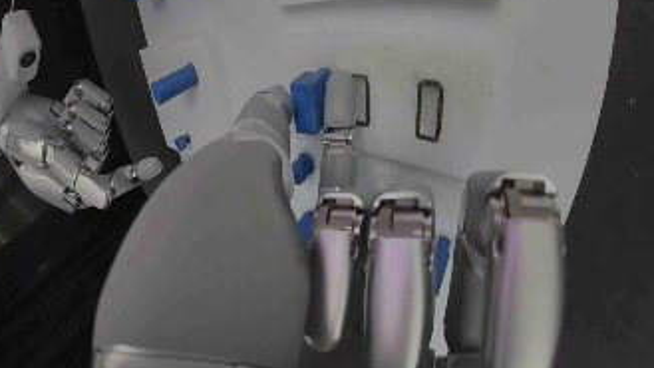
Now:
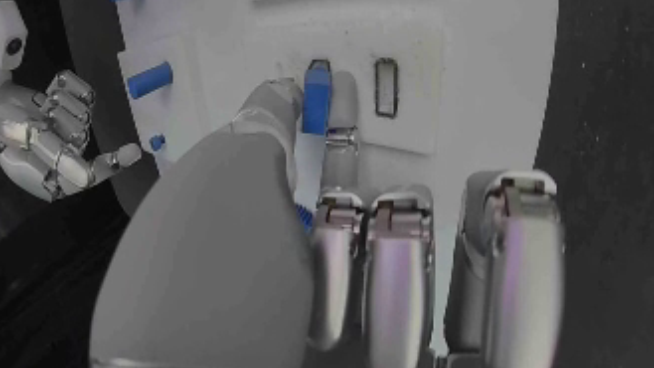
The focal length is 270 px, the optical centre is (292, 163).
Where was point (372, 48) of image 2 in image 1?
[416, 68]
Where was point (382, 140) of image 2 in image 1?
[420, 162]
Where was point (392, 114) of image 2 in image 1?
[434, 138]
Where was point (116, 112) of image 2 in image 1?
[139, 111]
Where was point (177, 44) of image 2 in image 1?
[202, 45]
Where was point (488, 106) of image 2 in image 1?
[533, 136]
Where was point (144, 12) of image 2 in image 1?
[165, 10]
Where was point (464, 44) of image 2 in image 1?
[513, 70]
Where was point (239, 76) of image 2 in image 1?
[268, 83]
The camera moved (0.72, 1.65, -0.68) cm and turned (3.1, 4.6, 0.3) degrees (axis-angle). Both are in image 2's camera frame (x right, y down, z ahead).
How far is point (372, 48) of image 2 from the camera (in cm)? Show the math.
Same point in image 1: (416, 68)
Lens distortion: too large to triangulate
Depth: about 12.3 cm
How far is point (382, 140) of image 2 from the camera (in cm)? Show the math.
Same point in image 1: (420, 162)
Lens distortion: too large to triangulate
Depth: about 13.9 cm
